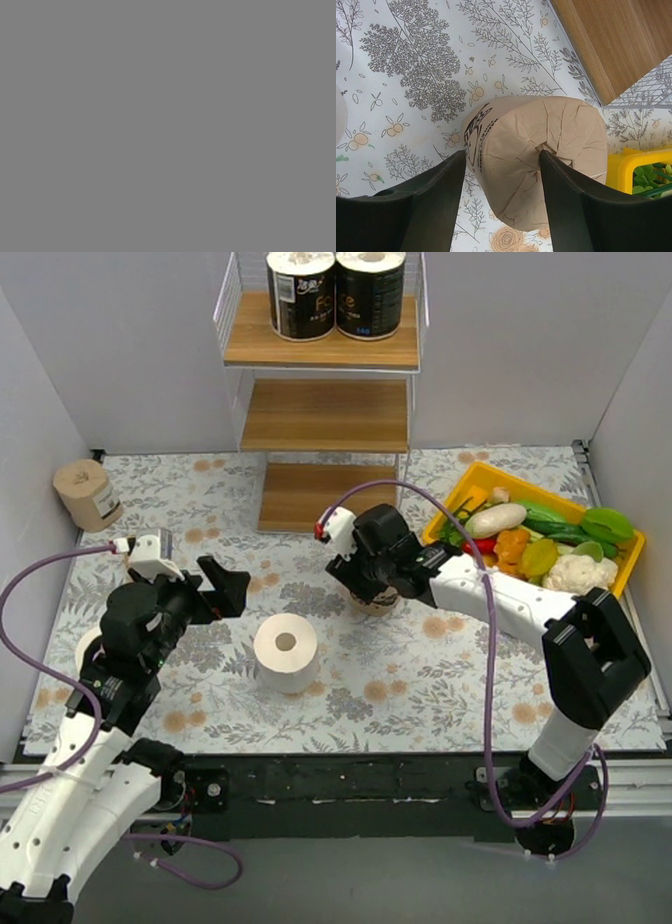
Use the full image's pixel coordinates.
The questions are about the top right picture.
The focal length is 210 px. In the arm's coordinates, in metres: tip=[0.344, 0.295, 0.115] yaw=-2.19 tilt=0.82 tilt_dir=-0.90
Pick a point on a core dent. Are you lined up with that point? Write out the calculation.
Core dent: pixel (545, 147)
Where the gripper would land if lowered straight down: (502, 154)
Gap right in the image ≈ 0.030 m
Gap up in the image ≈ 0.005 m
Image right, in the arm's axes = (cos(yaw), sin(yaw)) = (cos(-2.19), sin(-2.19)) = (-0.580, -0.814)
Image up, in the arm's axes = (-sin(yaw), cos(yaw)) = (0.814, -0.580)
Move = gap right × image right + gap up × image up = 0.030 × (-0.580, -0.814) + 0.005 × (0.814, -0.580) = (-0.013, -0.027) m
Target = tip + move = (0.344, 0.295) + (-0.013, -0.027) = (0.331, 0.268) m
Length of the move = √((-0.013)² + (-0.027)²) = 0.030 m
Lined up (within 0.02 m)? 0.030 ≥ 0.02, so no
